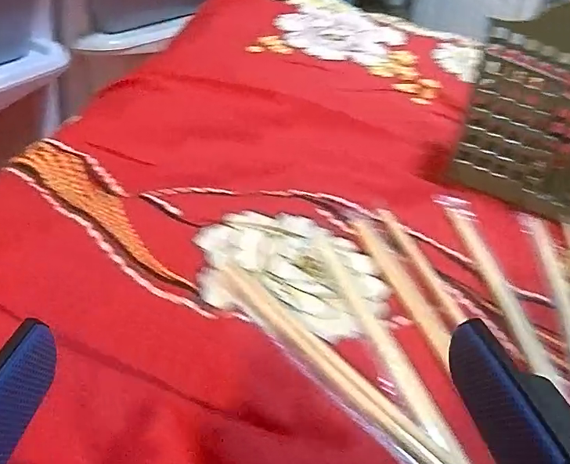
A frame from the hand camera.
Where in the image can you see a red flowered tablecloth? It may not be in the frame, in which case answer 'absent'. <186, 134>
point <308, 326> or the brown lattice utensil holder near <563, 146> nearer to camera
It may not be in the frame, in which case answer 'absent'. point <308, 326>
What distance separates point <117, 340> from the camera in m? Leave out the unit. 0.192
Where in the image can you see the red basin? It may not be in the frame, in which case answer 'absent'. absent
